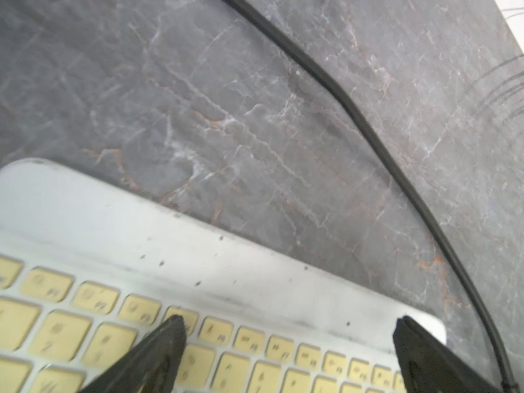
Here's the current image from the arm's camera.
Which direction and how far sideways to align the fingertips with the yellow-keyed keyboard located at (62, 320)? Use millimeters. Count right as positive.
-90
